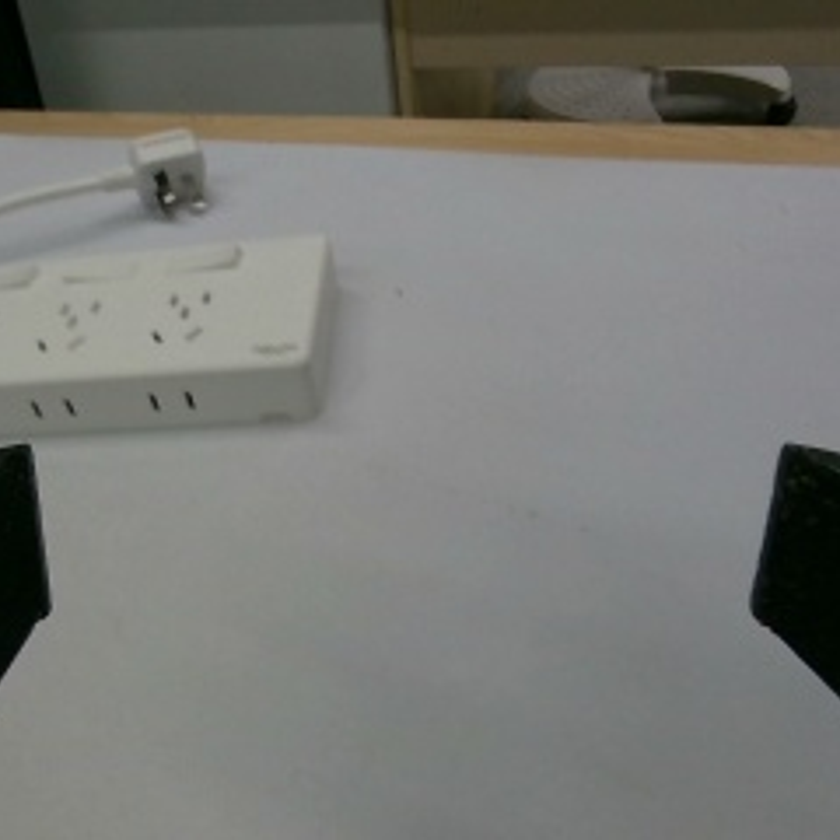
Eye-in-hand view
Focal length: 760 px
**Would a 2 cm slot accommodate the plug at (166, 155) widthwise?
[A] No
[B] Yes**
A

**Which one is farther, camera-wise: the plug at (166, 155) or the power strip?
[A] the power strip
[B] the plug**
B

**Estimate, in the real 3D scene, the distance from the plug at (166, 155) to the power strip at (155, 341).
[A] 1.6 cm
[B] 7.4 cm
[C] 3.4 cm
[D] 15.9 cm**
D

